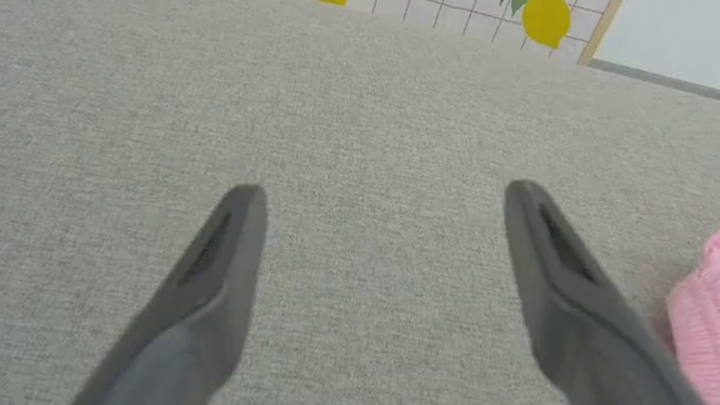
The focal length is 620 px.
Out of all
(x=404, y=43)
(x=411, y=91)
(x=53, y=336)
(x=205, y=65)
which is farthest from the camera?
(x=404, y=43)

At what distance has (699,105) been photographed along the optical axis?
436mm

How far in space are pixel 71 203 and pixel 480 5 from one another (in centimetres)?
79.6

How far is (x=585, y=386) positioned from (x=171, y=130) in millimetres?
216

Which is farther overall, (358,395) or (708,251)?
(708,251)

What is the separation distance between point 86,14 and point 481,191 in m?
0.222

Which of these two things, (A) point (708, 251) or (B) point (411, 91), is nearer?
(A) point (708, 251)

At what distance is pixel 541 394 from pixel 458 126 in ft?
0.482

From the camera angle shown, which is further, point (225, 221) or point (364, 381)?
point (364, 381)

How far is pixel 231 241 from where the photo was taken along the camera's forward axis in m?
0.092

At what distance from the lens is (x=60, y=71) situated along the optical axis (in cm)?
26.9

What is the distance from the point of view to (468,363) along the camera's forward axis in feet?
0.685

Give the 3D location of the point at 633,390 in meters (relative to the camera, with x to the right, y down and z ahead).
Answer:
(0.031, 0.021, 0.070)

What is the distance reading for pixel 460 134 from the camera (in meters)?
0.306

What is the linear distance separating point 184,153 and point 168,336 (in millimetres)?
180

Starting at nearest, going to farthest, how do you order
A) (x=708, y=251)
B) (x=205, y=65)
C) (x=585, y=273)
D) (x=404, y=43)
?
(x=585, y=273)
(x=708, y=251)
(x=205, y=65)
(x=404, y=43)

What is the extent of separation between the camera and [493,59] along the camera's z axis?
15.68 inches

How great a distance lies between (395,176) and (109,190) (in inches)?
4.59

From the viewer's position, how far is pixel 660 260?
0.270 metres

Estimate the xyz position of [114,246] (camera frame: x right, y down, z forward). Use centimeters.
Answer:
(-8.4, 1.5, 20.8)

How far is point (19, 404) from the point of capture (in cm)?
16.7

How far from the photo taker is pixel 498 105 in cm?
34.4

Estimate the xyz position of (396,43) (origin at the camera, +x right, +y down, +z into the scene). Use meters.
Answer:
(0.023, -0.102, 0.381)
